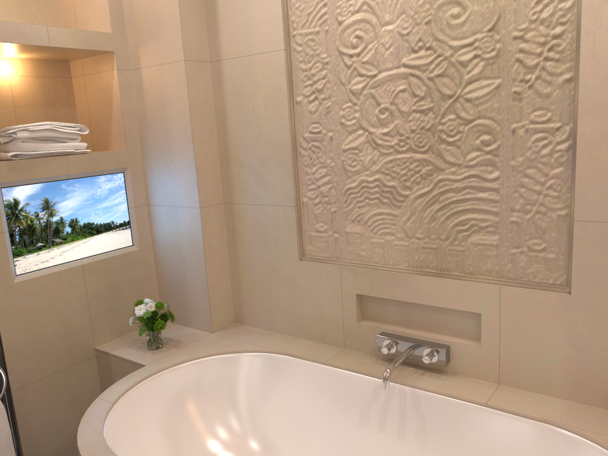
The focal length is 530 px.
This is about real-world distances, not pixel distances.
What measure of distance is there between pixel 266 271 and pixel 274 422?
65cm

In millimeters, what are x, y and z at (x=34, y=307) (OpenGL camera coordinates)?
(-1111, -329, -2169)

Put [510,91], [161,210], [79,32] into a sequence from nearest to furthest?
[510,91] < [79,32] < [161,210]

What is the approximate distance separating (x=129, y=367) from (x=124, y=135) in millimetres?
1057

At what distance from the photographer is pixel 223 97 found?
2359mm

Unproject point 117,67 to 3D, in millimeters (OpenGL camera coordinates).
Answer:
(-852, 735, -2410)

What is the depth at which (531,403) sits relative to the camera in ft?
5.65

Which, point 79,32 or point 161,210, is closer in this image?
point 79,32

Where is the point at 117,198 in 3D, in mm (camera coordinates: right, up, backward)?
(-875, 141, -2475)

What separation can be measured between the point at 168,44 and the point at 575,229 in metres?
1.76

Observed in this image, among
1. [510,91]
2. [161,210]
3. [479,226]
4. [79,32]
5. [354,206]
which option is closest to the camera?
[510,91]

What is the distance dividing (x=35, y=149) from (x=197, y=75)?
74 centimetres

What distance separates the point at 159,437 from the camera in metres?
2.06

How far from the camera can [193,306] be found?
8.31 feet

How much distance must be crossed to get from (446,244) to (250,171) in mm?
933

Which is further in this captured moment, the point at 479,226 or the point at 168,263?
the point at 168,263

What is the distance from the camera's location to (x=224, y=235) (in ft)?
8.22

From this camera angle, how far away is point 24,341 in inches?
84.4

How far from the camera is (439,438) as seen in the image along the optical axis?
1803 millimetres

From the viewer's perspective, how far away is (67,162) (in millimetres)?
2245

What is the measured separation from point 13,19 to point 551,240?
243cm

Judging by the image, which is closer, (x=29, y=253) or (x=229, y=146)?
(x=29, y=253)

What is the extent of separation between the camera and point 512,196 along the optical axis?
173 centimetres
